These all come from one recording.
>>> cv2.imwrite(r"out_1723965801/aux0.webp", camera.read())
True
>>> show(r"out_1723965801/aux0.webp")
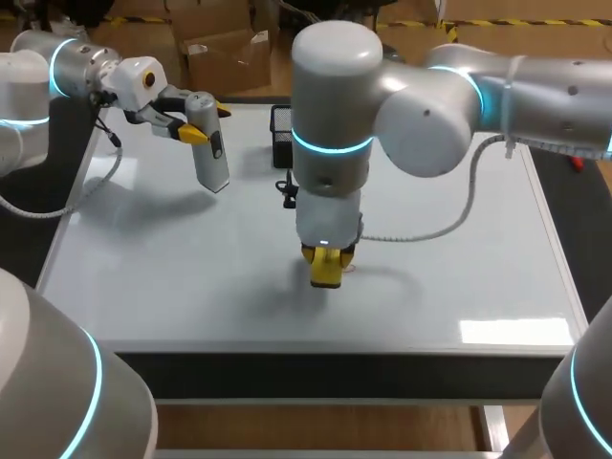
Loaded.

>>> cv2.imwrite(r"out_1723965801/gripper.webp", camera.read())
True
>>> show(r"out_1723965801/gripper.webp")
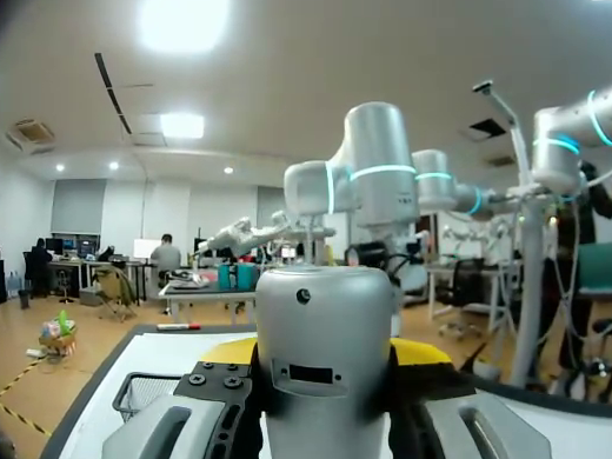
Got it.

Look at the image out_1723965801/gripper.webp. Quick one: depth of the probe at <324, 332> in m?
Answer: 0.07 m.
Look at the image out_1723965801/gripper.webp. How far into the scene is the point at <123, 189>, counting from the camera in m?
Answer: 4.03 m from the camera.
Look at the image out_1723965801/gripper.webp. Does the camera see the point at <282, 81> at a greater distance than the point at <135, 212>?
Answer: No.
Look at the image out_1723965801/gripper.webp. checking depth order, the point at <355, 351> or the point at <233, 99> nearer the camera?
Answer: That would be the point at <355, 351>.
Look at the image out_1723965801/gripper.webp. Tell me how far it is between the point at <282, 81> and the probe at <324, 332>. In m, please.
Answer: ~2.62 m
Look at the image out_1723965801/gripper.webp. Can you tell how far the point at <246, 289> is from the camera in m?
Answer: I'd estimate 1.57 m.
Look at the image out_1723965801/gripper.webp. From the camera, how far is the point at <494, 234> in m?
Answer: Depth: 2.57 m.
